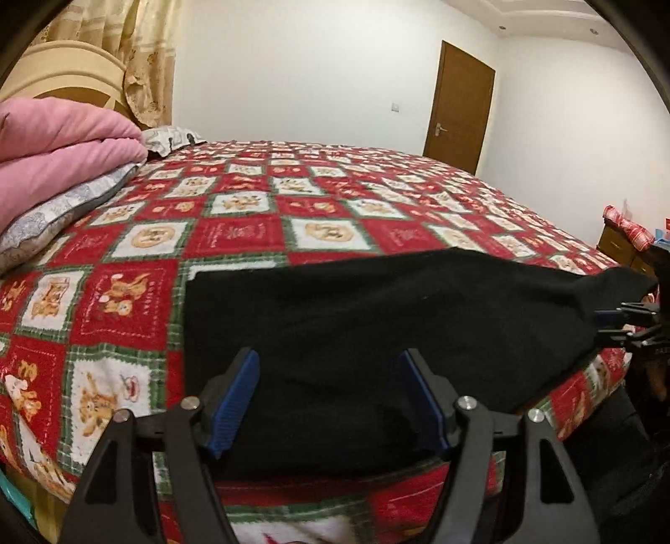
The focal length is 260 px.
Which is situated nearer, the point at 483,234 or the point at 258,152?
the point at 483,234

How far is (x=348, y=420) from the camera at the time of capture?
0.11 metres

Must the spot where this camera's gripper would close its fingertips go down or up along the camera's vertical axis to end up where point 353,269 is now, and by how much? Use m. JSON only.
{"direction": "up", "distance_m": 0.047}

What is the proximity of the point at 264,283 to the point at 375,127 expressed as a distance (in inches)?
103.16

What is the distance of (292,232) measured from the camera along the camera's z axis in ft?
0.87

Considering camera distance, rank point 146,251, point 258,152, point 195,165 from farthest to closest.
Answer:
1. point 258,152
2. point 195,165
3. point 146,251

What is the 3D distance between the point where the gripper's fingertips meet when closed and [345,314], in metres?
0.04

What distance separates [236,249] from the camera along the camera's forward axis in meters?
0.22

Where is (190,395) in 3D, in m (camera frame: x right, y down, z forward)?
(-0.071, 0.057, 0.109)

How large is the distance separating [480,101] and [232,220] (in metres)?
3.46

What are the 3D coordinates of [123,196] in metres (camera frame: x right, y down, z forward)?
(-0.396, -0.172, 0.355)

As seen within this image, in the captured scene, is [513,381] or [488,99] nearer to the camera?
[513,381]

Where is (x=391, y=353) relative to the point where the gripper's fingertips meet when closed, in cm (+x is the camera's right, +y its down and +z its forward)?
(3.7, 0.5, 1.2)

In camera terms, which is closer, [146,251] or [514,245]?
[146,251]

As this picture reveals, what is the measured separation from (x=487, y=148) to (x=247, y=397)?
3.62 m

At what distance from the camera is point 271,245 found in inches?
9.31

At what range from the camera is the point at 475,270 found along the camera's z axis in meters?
0.23

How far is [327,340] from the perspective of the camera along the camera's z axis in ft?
0.47

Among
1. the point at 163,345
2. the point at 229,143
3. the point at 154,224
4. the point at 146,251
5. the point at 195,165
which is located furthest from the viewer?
the point at 229,143

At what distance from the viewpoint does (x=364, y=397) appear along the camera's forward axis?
0.12m

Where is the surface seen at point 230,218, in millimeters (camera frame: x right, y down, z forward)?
(-114, -79, 278)

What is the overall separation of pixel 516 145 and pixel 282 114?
2572 millimetres

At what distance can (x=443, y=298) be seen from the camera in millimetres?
185

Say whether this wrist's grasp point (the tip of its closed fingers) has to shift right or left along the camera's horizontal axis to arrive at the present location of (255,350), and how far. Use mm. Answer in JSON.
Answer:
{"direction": "left", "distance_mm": 39}

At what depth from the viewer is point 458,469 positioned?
1.74 inches

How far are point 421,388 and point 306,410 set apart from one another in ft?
0.18

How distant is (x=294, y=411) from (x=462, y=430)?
0.246ft
